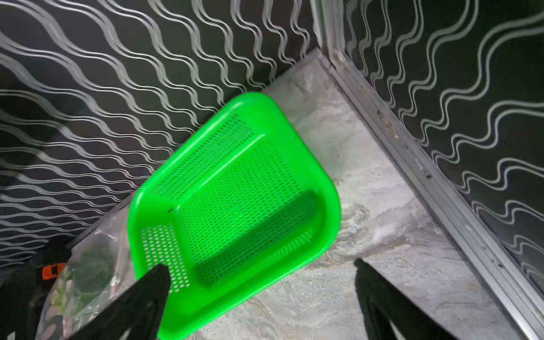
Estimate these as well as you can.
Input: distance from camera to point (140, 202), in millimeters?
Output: Somewhere near 401 millimeters.
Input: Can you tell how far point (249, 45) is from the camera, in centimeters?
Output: Close to 35.1 centimeters.
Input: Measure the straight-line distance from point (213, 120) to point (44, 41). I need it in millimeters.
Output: ~224 millimeters
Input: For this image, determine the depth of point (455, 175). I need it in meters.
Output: I'd estimate 0.261 meters.
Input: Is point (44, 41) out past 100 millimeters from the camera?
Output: Yep
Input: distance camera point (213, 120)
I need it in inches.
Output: The camera is 13.7 inches from point (213, 120).
